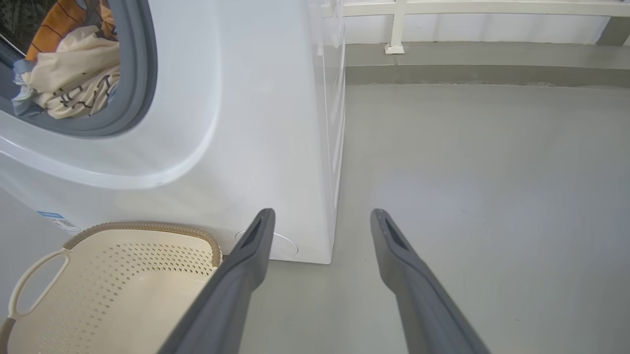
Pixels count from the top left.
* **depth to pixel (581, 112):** 67.7cm.
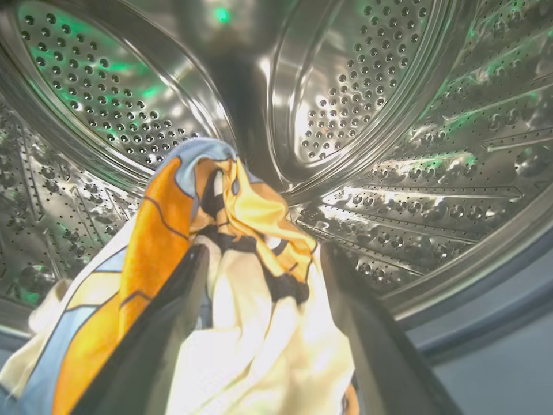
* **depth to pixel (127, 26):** 27.2cm.
